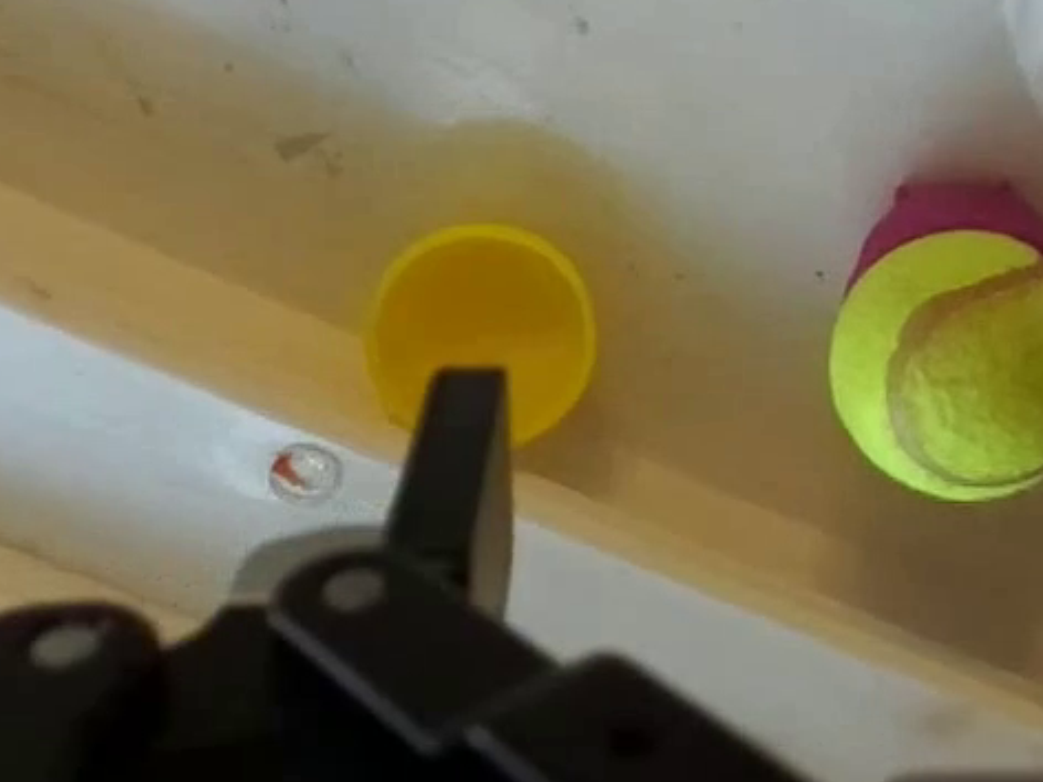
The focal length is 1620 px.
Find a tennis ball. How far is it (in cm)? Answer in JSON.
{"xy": [964, 328], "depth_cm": 35.5}
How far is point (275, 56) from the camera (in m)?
0.42
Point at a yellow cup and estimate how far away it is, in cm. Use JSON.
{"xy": [485, 290], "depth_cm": 42.8}
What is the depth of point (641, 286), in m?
0.45
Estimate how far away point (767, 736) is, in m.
0.44
